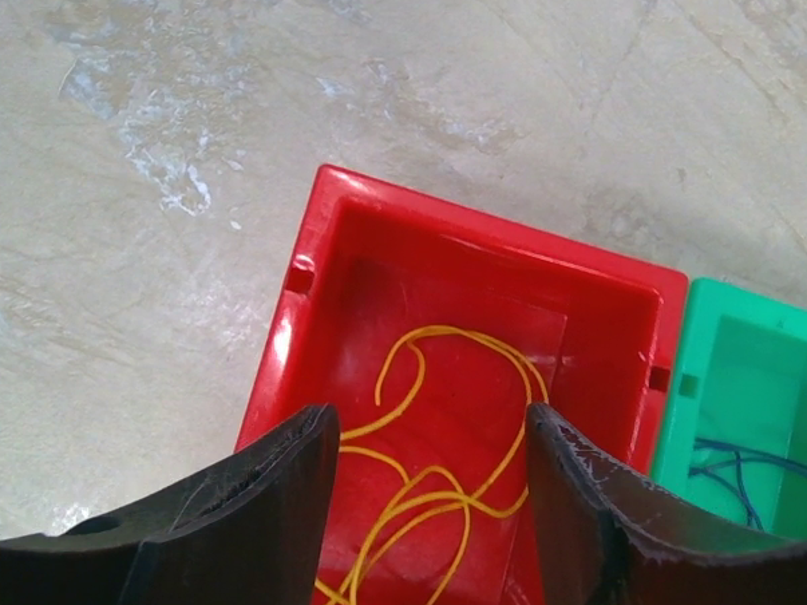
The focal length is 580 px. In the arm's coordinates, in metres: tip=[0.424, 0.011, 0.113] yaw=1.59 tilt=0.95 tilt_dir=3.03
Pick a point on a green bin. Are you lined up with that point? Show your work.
Green bin: pixel (803, 388)
Going straight down, the gripper lands at: (397, 404)
Error right in the picture: about 0.189 m
Error up in the picture: about 0.007 m
Picture right, in the arm's axes = (cos(yaw), sin(yaw)) = (cos(1.59), sin(1.59)) = (-0.019, 1.000)
Picture up, in the arm's axes = (-sin(yaw), cos(yaw)) = (-1.000, -0.019)
Move = error right * picture right + error up * picture up = 0.189 * (-0.019, 1.000) + 0.007 * (-1.000, -0.019) = (-0.011, 0.189) m
Target = tip + move = (0.424, 0.011) + (-0.011, 0.189) = (0.413, 0.200) m
Distance to move = sqrt((-0.011)^2 + 0.189^2) = 0.189 m
Lined up (within 0.02 m)? 0.189 >= 0.02, so no
